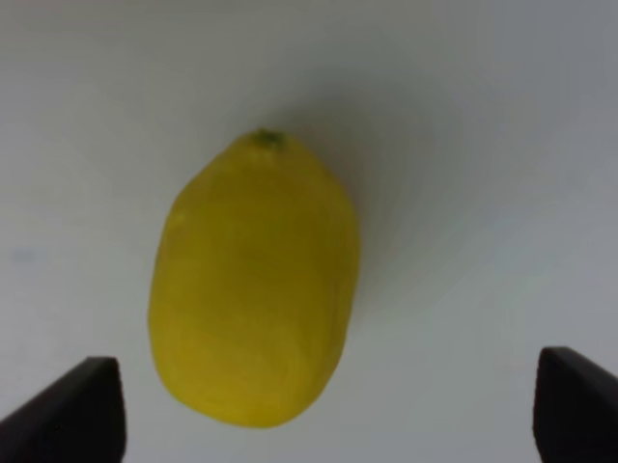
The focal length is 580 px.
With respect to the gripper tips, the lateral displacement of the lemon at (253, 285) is 18 mm to the left.
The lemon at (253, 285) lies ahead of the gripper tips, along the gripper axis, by 31 mm.
